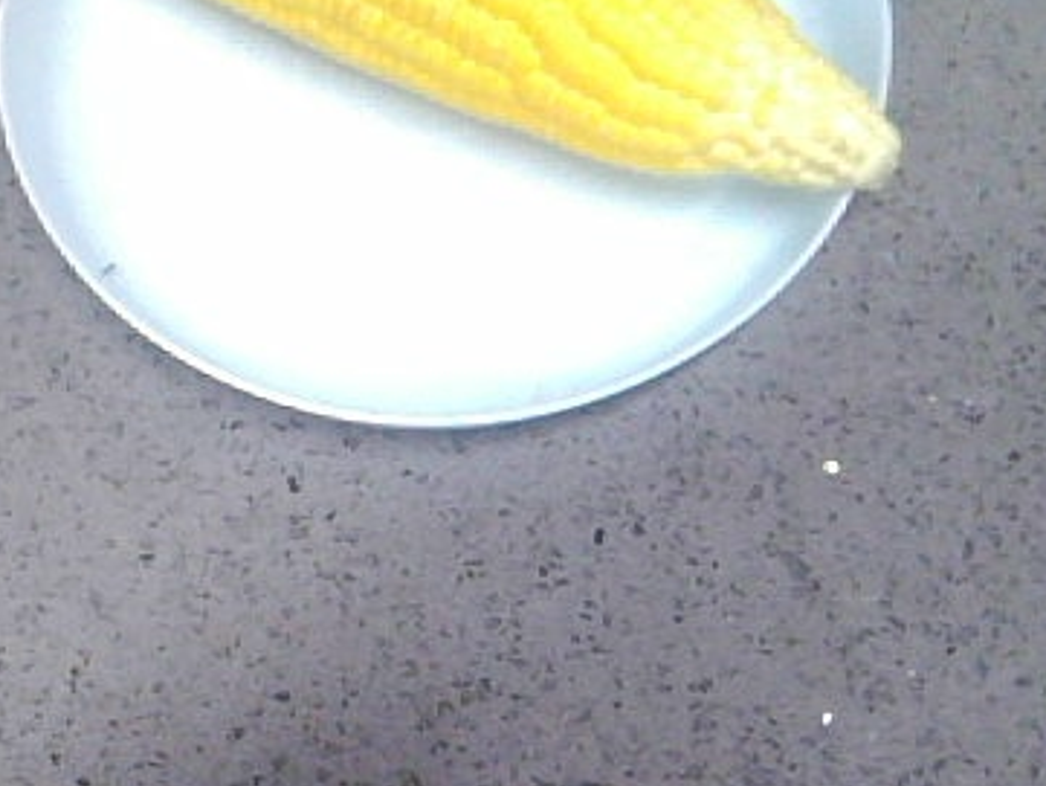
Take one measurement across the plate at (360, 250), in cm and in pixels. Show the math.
Actual size ≈ 15.0 cm
Edge pixels: (3, 118), (706, 345)
Apparent size = √((706 − 3)² + (345 − 118)²) = 739 px
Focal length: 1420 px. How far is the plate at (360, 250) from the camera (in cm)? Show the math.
Depth = focal length × actual size ÷ apparent size = 1420 × 15.0 ÷ 739 = 28.8 cm
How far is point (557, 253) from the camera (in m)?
0.296
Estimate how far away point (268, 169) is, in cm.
30.8
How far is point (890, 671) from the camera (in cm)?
27.0
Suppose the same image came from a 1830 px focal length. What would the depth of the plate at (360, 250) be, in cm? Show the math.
Depth = focal length × actual size ÷ apparent size = 1830 × 15.0 ÷ 739 = 37.1 cm
